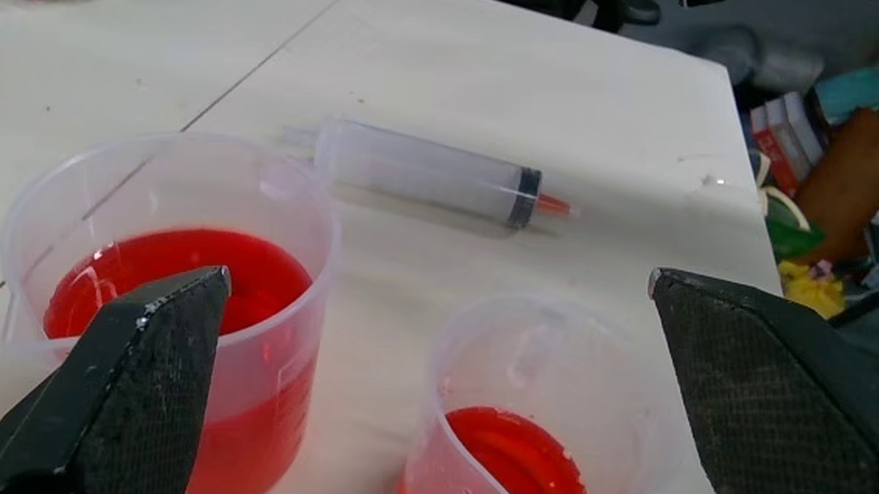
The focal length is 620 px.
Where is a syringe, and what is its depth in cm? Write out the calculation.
Position in the image: (367, 156)
Opposite edges: (286, 137), (576, 211)
Size in pixels = √((576 - 286)² + (211 - 137)²) = 299 px
Actual size ≈ 18.7 cm
Depth = focal length · actual size / size in pixels = 620 · 18.7 / 299 = 38.8 cm
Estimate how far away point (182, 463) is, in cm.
8.0
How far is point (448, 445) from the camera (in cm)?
15.9
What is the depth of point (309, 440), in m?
0.23
